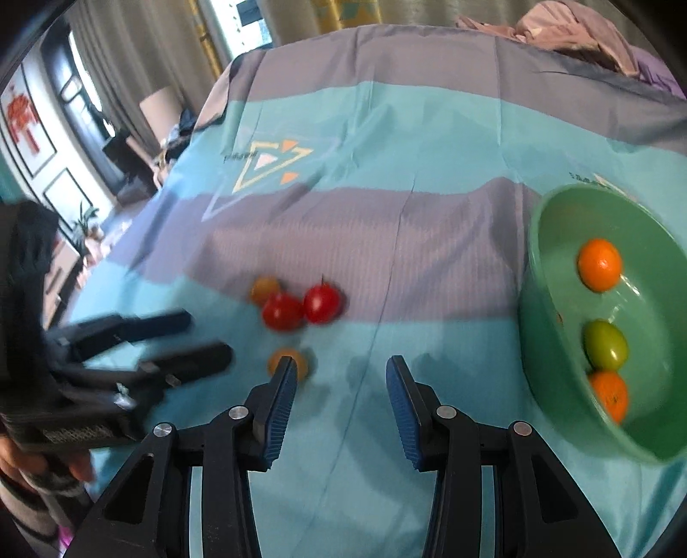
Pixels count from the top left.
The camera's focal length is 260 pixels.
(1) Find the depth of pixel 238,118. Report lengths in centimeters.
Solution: 41.4 cm
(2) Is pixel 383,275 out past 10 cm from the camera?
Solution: Yes
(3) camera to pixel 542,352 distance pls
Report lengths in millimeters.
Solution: 100 mm
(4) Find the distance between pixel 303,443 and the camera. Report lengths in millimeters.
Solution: 146 mm
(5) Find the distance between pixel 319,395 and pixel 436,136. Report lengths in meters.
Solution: 0.358 m
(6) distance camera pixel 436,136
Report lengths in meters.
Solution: 0.310 m
